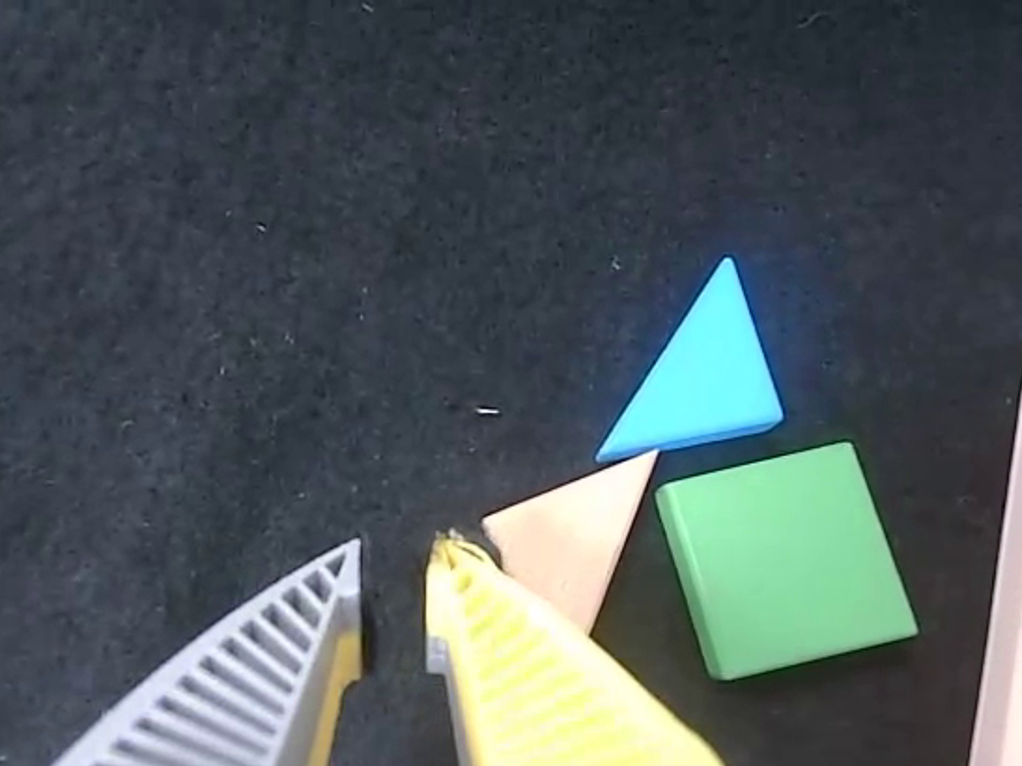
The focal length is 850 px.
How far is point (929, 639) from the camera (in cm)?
14.9
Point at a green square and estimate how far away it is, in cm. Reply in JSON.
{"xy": [781, 557], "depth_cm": 14.4}
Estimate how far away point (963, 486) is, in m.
0.15
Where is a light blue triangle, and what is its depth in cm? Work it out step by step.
Pixel: (695, 374)
Opposite edges: (659, 356), (771, 428)
Size in the image = √((771 - 659)² + (428 - 356)²) = 133 px
Physical size ≈ 2.3 cm
Depth = focal length · physical size / size in the image = 850 · 2.3 / 133 = 14.7 cm
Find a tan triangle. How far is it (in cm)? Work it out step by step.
Pixel: (567, 546)
Opposite edges: (519, 503), (624, 543)
Size in the image = √((624 - 519)² + (543 - 503)²) = 112 px
Physical size ≈ 1.9 cm
Depth = focal length · physical size / size in the image = 850 · 1.9 / 112 = 14.4 cm
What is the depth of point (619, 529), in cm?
14.7
